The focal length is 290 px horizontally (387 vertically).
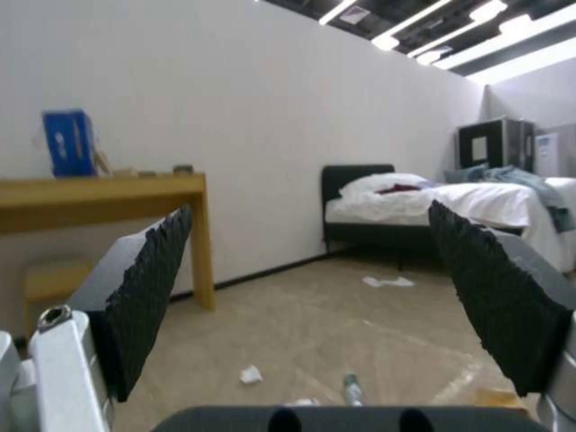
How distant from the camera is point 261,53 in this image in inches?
117.31

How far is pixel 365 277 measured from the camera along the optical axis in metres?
2.570

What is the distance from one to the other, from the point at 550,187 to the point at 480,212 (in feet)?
1.505

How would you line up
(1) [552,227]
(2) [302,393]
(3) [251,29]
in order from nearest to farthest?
(2) [302,393], (1) [552,227], (3) [251,29]

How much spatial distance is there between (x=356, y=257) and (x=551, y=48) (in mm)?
5151

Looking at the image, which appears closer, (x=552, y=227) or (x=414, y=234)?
(x=552, y=227)

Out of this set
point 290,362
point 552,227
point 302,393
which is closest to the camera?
point 302,393

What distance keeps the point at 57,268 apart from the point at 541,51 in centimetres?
754.2

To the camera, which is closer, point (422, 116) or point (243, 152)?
point (243, 152)

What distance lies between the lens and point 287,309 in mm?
2061

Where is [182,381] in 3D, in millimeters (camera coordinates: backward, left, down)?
(-1345, 493, 573)

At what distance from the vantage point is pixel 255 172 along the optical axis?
2910mm

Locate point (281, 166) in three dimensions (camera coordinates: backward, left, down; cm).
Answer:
(-309.8, 8.7, -40.0)

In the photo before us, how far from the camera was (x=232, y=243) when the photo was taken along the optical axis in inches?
107.82

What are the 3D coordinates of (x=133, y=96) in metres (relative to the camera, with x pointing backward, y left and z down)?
(-2.267, 1.217, -0.707)

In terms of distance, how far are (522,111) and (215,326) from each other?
21.191 feet

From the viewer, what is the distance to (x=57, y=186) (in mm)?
1670

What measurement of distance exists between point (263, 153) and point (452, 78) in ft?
14.030

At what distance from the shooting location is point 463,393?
108.3cm

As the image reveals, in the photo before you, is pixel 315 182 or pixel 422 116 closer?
pixel 315 182

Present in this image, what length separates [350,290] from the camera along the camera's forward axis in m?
2.309

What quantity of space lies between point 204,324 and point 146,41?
1.744 meters

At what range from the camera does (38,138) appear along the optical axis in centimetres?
192.3
